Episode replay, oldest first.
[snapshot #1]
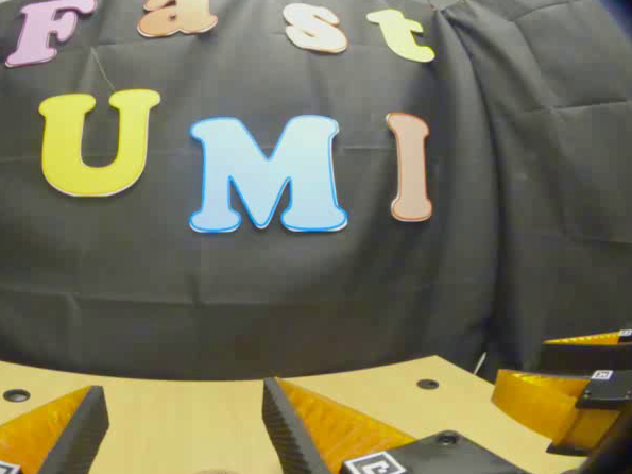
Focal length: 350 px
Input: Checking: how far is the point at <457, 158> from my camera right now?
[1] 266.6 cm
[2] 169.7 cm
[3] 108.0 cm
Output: 3
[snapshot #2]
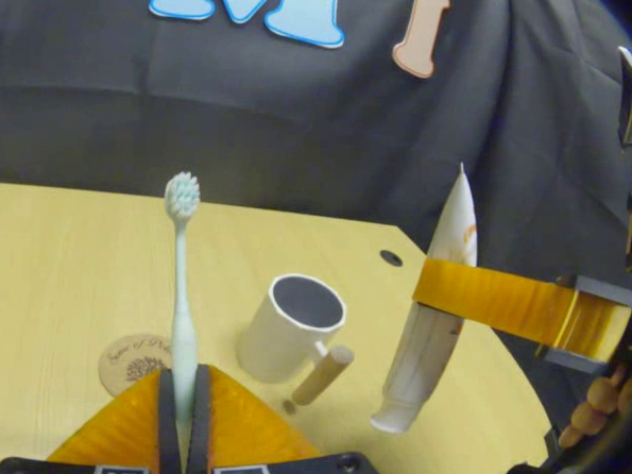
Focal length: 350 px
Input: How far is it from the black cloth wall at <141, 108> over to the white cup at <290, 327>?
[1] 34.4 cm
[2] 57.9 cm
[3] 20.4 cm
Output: 2
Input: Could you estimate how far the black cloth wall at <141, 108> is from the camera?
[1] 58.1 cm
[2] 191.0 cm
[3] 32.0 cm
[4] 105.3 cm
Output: 1
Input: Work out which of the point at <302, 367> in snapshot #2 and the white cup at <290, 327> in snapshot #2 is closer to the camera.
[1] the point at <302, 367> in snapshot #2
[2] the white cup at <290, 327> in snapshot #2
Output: 2
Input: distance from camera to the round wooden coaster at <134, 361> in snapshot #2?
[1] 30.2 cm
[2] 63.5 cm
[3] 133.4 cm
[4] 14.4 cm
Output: 1
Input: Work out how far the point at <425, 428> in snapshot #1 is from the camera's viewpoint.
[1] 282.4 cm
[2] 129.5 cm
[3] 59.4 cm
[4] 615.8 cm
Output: 3
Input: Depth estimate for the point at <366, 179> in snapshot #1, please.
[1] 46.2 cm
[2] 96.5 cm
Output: 2
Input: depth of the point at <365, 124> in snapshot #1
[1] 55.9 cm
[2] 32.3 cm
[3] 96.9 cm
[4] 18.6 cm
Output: 3
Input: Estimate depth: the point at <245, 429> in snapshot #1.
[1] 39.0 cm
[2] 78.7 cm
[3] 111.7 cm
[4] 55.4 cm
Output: 4
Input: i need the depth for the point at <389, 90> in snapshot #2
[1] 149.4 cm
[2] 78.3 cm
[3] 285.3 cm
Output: 2
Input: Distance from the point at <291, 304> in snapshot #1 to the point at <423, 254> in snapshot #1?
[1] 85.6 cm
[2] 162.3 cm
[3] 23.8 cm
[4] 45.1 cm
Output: 4
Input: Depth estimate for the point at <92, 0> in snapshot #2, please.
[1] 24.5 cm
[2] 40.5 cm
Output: 2
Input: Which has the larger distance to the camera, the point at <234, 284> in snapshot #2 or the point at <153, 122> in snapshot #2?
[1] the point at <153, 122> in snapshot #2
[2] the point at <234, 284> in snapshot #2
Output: 1
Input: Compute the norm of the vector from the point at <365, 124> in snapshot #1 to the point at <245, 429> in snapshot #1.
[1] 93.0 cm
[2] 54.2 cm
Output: 1
